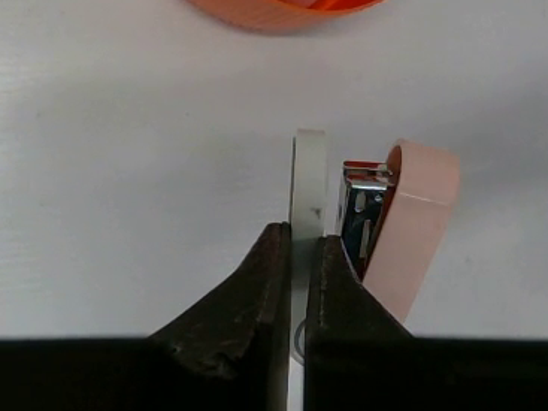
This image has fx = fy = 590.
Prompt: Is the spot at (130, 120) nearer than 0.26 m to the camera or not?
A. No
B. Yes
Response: A

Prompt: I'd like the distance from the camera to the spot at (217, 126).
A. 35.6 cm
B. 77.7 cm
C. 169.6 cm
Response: A

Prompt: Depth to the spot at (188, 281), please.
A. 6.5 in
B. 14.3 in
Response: B

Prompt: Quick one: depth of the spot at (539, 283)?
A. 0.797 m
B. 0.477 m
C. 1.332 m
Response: B

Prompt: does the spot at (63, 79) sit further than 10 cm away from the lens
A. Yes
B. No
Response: A

